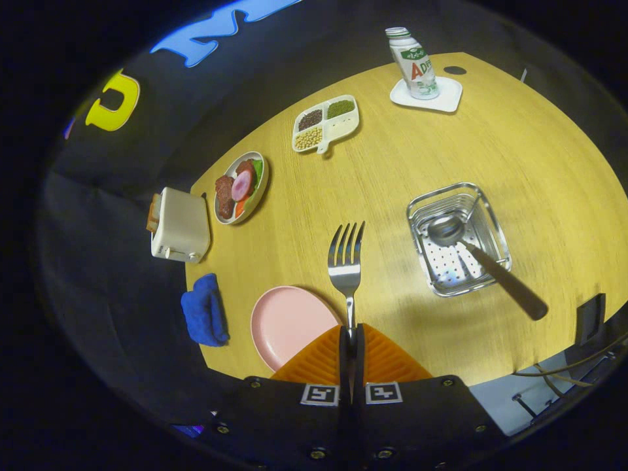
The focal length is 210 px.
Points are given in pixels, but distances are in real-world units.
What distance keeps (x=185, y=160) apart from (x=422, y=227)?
0.770 m

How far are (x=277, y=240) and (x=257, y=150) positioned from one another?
32.1cm

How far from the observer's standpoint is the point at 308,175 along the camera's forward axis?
0.387 metres

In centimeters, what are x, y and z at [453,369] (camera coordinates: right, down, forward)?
(16.6, 20.1, 16.9)

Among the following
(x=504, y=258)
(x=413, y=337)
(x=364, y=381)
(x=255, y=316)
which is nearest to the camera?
(x=364, y=381)

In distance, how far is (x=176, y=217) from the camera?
1.547 ft

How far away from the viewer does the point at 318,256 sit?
12.79 inches

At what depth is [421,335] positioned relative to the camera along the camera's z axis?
0.210 m

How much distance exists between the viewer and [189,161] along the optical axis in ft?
2.024

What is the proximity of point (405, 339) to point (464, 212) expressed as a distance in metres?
0.202

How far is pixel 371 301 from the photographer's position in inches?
10.22

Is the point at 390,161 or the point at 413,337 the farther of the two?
the point at 390,161

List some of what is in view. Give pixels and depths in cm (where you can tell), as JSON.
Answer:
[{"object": "fork", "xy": [346, 261]}, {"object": "table", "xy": [387, 163], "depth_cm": 29.9}, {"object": "wire cutlery holder", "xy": [447, 265]}]

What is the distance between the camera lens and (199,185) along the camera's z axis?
695 millimetres

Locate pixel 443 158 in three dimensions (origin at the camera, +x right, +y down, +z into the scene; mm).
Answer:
(183, -133, 247)

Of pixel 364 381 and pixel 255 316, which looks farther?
pixel 255 316

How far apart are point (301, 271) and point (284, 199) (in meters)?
0.166

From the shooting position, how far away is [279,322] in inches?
13.19
